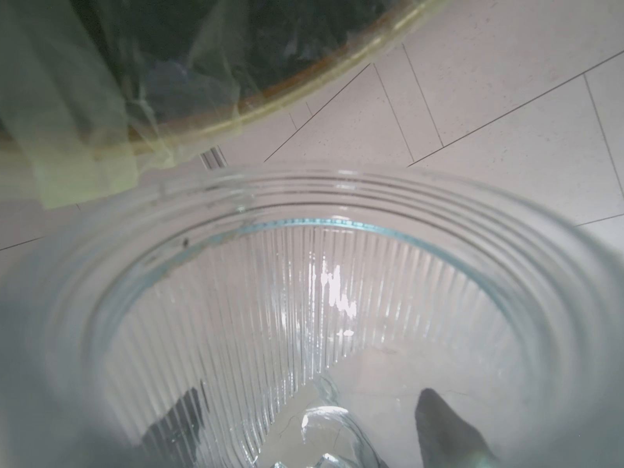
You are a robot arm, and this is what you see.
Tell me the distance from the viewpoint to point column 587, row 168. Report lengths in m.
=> 0.268 meters
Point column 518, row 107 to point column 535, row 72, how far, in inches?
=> 1.2 inches
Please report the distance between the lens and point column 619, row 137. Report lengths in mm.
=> 249 millimeters
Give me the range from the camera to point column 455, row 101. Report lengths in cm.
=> 31.4 centimeters
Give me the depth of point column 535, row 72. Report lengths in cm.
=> 26.6 centimeters
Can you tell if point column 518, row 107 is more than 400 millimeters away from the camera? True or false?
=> false
